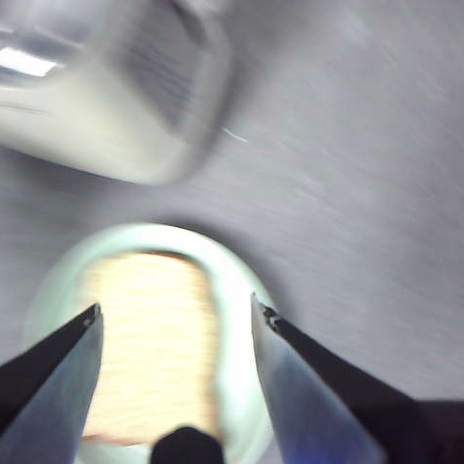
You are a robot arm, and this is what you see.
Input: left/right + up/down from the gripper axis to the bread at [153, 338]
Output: It's 2.0 cm left and 13.1 cm down.
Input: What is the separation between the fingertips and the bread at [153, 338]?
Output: The bread at [153, 338] is 21.7 cm away.
